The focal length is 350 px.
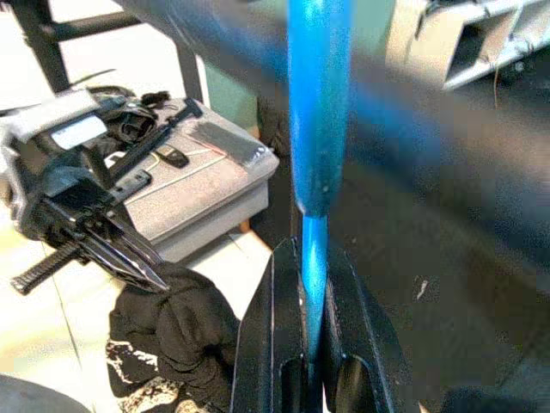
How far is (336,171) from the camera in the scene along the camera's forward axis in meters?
0.065

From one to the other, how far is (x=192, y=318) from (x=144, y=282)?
54 millimetres

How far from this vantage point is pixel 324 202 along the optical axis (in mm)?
67

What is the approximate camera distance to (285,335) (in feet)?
0.224

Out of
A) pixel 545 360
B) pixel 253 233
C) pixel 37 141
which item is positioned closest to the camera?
pixel 37 141

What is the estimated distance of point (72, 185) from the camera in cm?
25.2

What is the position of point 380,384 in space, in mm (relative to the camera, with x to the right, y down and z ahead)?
(19, 33, 62)

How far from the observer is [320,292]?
0.247ft

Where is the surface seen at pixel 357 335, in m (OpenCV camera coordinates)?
(0.017, 0.026, 0.068)

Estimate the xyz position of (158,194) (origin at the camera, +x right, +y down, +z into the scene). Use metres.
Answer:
(-0.290, -0.018, 0.892)

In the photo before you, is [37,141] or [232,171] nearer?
[37,141]

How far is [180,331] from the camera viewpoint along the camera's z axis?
0.294m

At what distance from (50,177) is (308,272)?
241 mm

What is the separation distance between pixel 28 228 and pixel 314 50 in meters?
0.277

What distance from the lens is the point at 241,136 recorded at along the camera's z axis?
3.499 ft

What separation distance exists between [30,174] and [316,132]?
250 mm

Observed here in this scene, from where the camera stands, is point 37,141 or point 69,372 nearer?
point 37,141

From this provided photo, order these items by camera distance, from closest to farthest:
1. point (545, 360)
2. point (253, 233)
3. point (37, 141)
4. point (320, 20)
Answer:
point (320, 20), point (37, 141), point (545, 360), point (253, 233)

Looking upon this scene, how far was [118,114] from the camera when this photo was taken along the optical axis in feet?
3.375

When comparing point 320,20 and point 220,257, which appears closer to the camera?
point 320,20

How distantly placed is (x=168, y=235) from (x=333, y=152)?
33.68 inches

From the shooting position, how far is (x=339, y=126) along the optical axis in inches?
2.40
